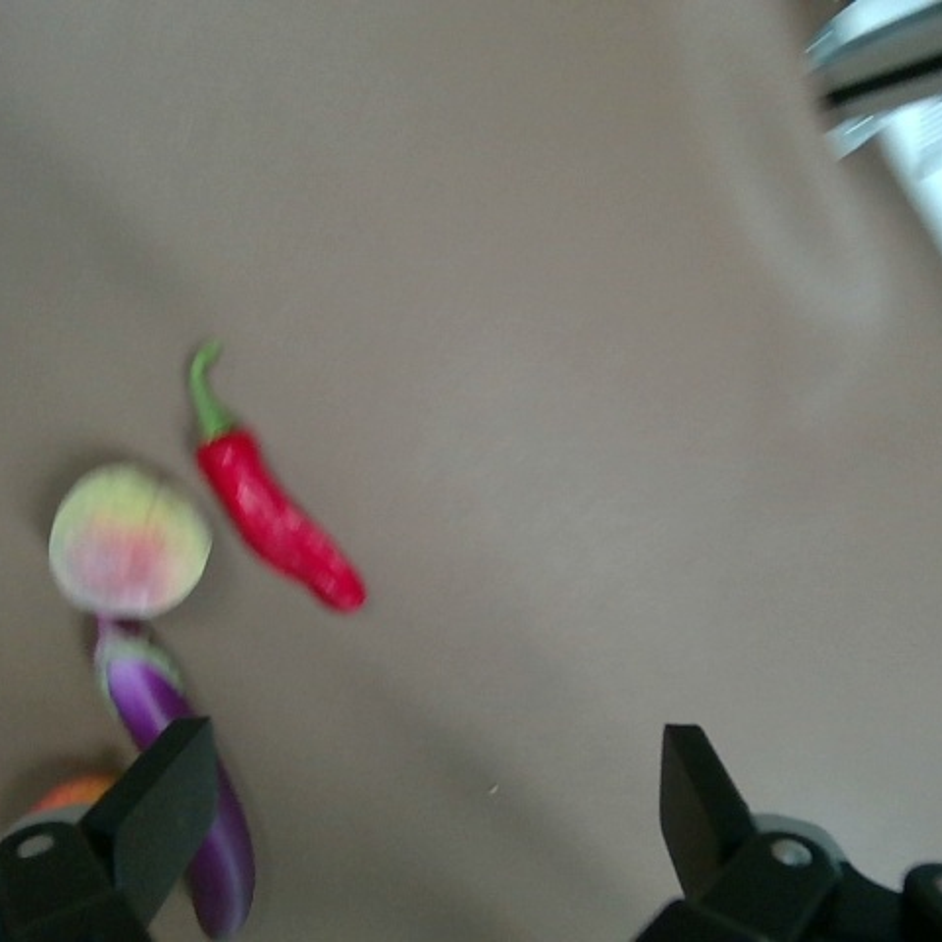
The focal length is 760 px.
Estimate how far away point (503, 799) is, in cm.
54.3
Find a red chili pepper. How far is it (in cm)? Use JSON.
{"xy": [273, 524], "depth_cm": 41.7}
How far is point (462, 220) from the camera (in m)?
0.438
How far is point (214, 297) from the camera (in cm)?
41.5
